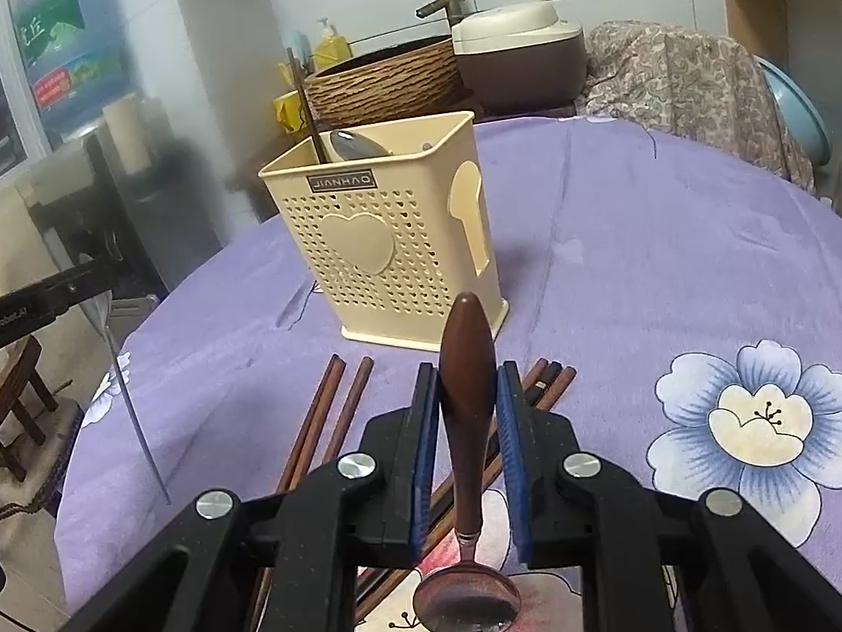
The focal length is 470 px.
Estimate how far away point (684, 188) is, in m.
0.439
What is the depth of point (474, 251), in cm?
31.1
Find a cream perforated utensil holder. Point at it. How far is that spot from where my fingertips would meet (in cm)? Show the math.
Where the fingertips would meet: at (470, 386), depth ≈ 12.9 cm
Cream perforated utensil holder: at (383, 238), depth ≈ 28.7 cm
Forward = object depth - fingertip depth = 28.7 - 12.9 = 15.8 cm
Right of the fingertips ≈ -5.2 cm
Down from the fingertips ≈ -4.8 cm
Total distance = √(forward² + right² + down²) = √(15.8² + (-5.2)² + (-4.8)²) = 17.3 cm
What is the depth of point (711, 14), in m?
1.025
